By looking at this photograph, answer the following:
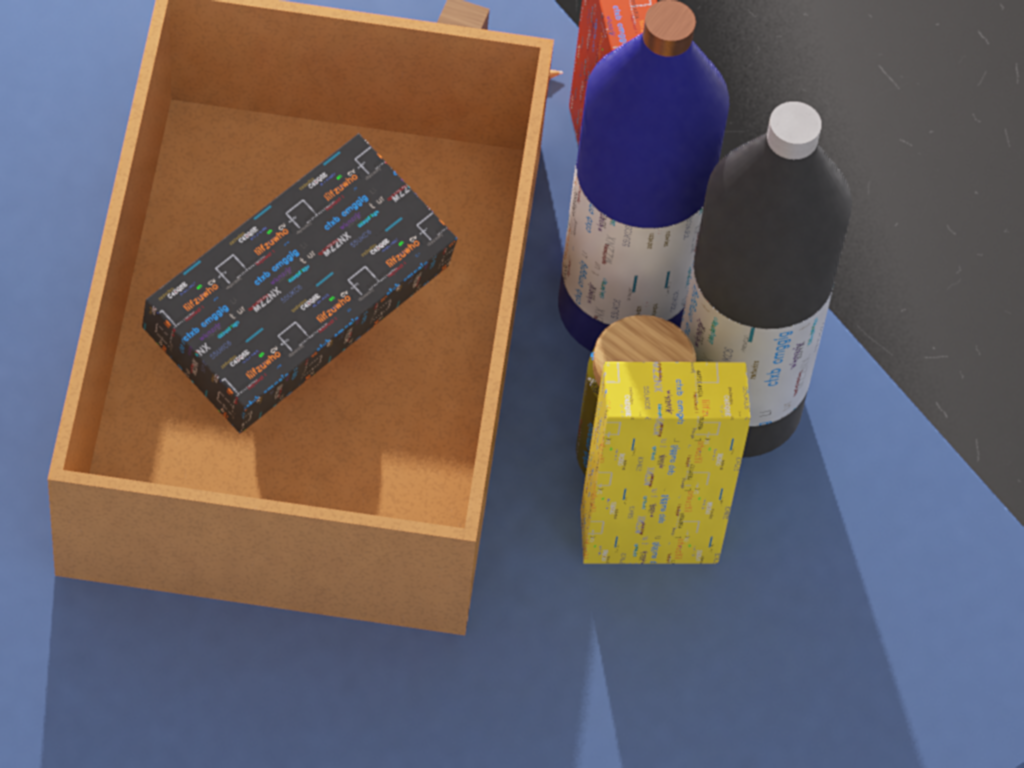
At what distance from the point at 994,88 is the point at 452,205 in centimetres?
128.9

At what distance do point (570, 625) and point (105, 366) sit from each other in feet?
1.115

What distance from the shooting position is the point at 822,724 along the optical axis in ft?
7.918

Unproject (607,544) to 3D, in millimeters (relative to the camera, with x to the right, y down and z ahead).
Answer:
(60, 101, 2442)

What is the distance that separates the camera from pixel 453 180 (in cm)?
260.8

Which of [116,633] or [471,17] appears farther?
[471,17]

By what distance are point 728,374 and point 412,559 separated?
0.730ft

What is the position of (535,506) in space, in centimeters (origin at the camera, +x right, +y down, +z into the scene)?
(1.5, 7.8, 248.3)

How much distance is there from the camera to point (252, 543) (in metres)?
2.366

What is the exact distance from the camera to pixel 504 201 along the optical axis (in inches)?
102.43

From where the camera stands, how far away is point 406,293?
245.3 centimetres

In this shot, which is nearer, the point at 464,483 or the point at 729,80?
the point at 464,483

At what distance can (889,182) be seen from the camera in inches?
145.79

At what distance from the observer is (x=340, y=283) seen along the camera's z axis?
2.414 metres

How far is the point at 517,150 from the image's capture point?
2.624 meters

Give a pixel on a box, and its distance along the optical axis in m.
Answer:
(298, 283), 2.410 m

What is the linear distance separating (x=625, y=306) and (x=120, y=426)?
1.093ft

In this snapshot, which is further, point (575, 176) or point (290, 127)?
point (290, 127)
